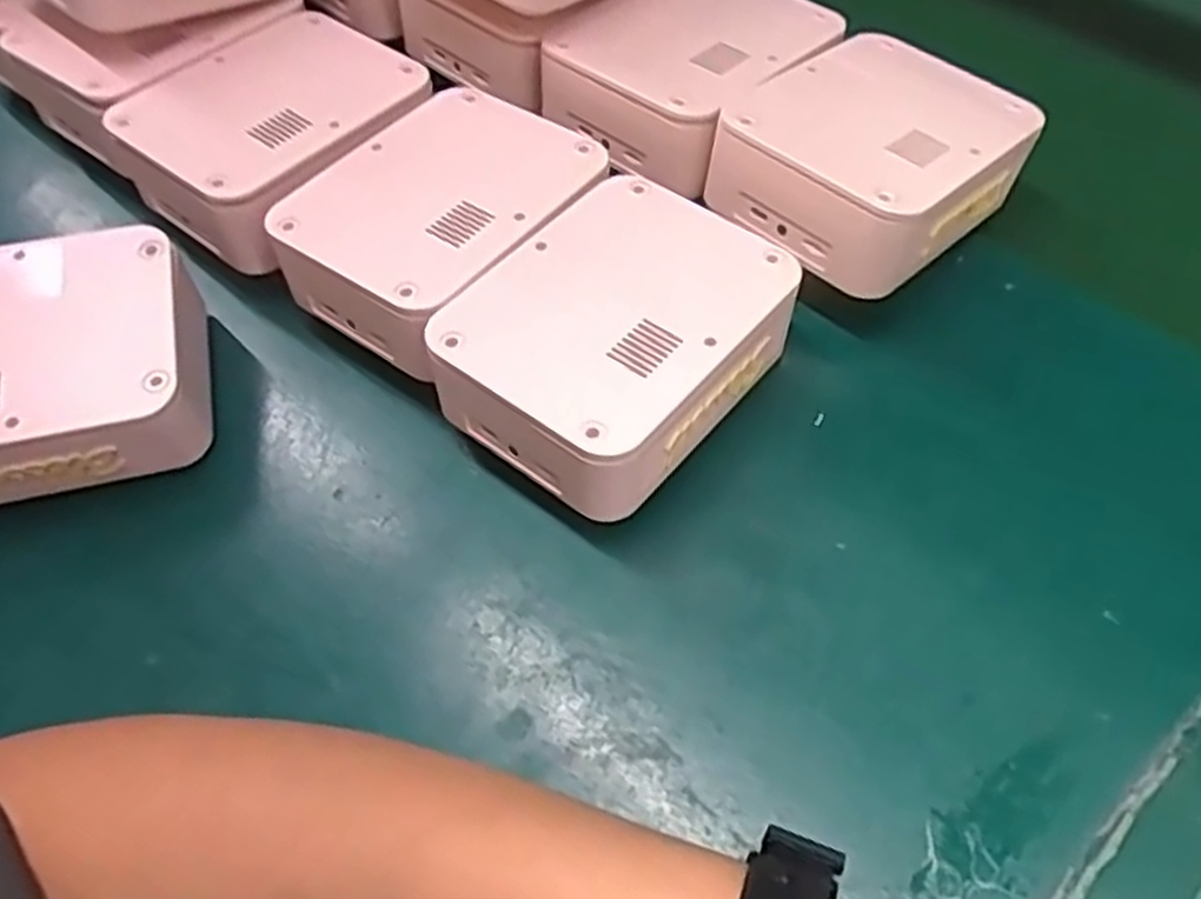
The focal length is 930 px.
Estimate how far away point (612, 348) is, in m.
0.34
